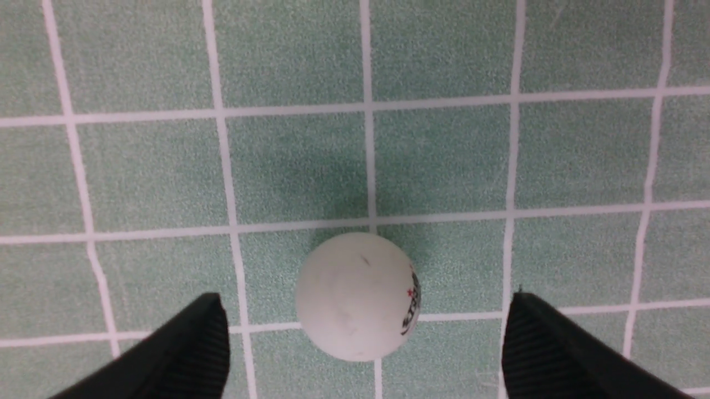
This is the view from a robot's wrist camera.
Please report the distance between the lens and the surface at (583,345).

About 90 millimetres from the camera.

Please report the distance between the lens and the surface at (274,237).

About 166 millimetres from the camera.

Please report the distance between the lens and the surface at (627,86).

About 157 millimetres from the camera.

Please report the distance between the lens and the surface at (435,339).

About 179 millimetres from the camera.

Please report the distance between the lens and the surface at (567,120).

About 159 millimetres from the camera.

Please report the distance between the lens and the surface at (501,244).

About 170 millimetres from the camera.

